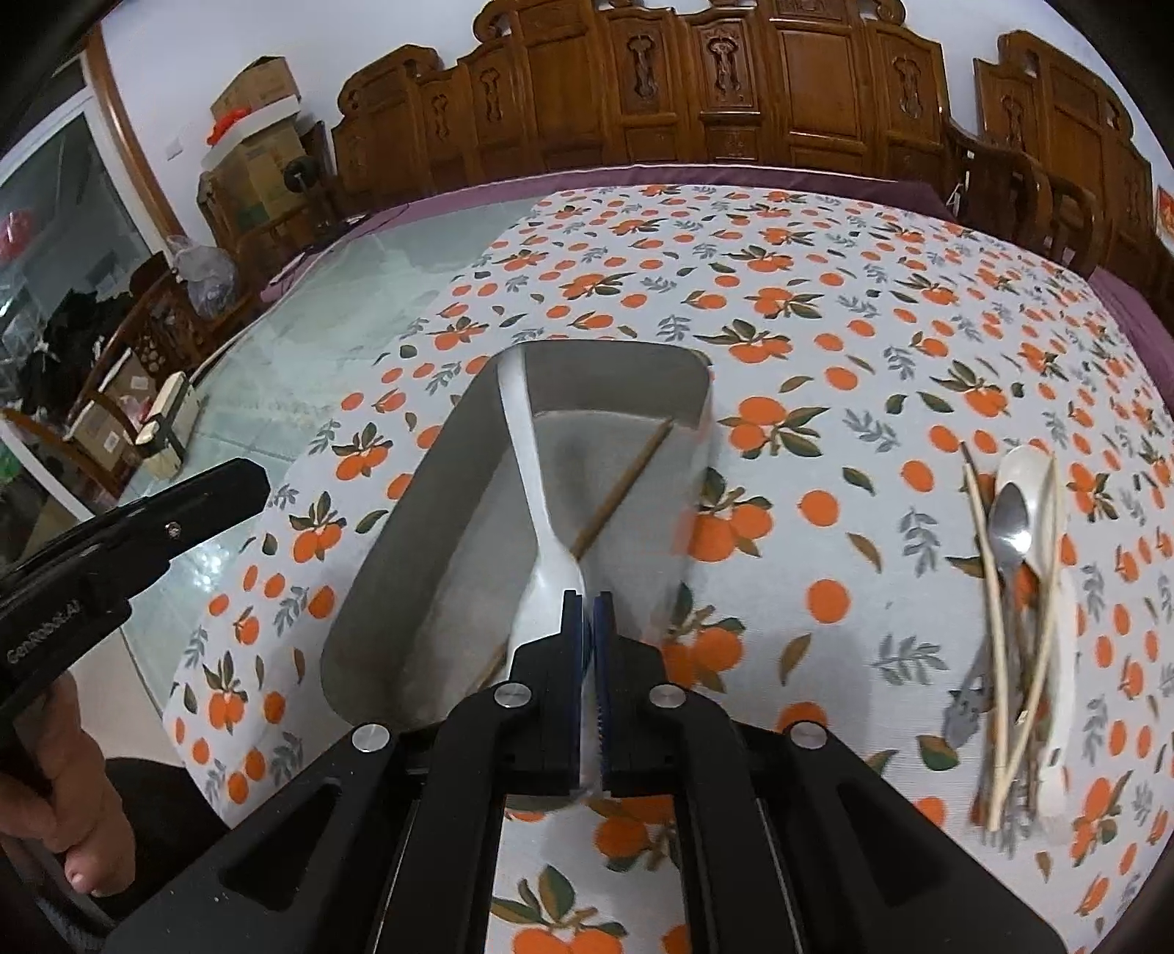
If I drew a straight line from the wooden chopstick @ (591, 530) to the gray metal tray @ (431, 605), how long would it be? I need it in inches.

3.5 inches

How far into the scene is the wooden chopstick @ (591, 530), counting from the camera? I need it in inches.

8.7 inches

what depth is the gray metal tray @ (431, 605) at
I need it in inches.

8.5 inches

